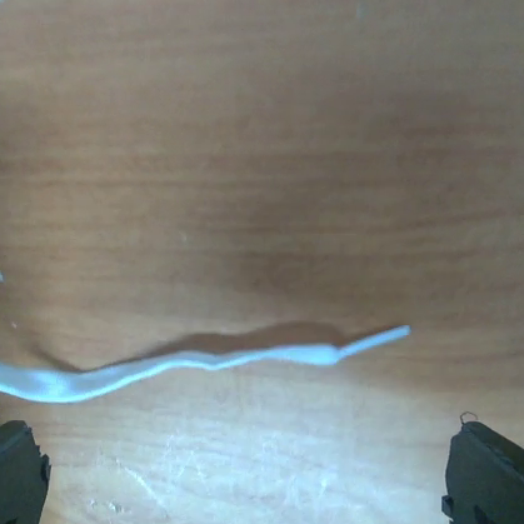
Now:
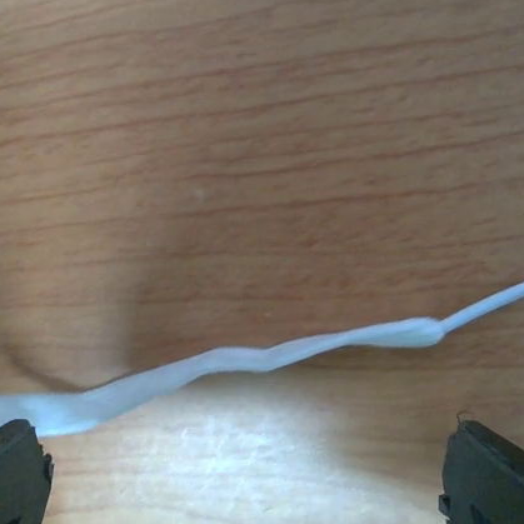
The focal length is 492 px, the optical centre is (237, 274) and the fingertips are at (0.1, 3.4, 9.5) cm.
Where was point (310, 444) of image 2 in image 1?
[244, 428]
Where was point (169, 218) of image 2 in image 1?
[160, 253]
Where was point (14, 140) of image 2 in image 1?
[57, 183]
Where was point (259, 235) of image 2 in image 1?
[222, 273]
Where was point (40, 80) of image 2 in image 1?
[82, 144]
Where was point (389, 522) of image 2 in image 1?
[294, 494]
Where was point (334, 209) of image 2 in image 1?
[276, 261]
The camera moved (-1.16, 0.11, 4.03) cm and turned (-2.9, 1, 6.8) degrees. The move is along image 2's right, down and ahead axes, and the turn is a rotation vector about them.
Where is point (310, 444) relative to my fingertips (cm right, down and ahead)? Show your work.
In image 1: (244, 428)
Lens distortion: small
With the camera's turn undone = (244, 428) rotated by (2.9, -1, -6.8) degrees = (252, 400)
Shift in x = 252 − 310 = -58 px
Pixels from centre = 252 − 237 = 15 px
Depth = (focal length × move right − pixels from centre × move ahead) / shift = (492 × (-1.16) − 15 × 4.03) / (-58) = (-570.72 − 60.45) / (-58) = -631.17 / (-58) = 10.9 cm
Right of the camera = (x − centre x) × depth / focal length = (310 − 237) × 10.9 / 492 = 1.6 cm
Down from the camera = (y − centre y) × depth / focal length = (444 − 274) × 10.9 / 492 = 3.8 cm
Offset = (right, down, depth) − fingertips = (1.6, 3.8, 10.9) − (0.1, 3.4, 9.5) = (1.5, 0.4, 1.4) cm
Would the fingertips close on that exact spot? maybe
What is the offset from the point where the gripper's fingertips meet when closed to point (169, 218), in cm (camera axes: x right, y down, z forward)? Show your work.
In image 1: (160, 253)
Lens distortion: small
With the camera's turn undone = (160, 253) rotated by (2.9, -1, -6.8) degrees = (148, 238)
Shift in x = 148 − 169 = -21 px
Pixels from centre = 148 − 237 = -89 px
Depth = (focal length × move right − pixels from centre × move ahead) / shift = (492 × (-1.16) − (-89) × 4.03) / (-21) = (-570.72 − (-358.67)) / (-21) = -212.05 / (-21) = 10.1 cm
Right of the camera = (x − centre x) × depth / focal length = (169 − 237) × 10.1 / 492 = -1.4 cm
Down from the camera = (y − centre y) × depth / focal length = (218 − 274) × 10.1 / 492 = -1.1 cm
Offset = (right, down, depth) − fingertips = (-1.4, -1.1, 10.1) − (0.1, 3.4, 9.5) = (-1.5, -4.5, 0.6) cm
Would the fingertips close on that exact spot? no
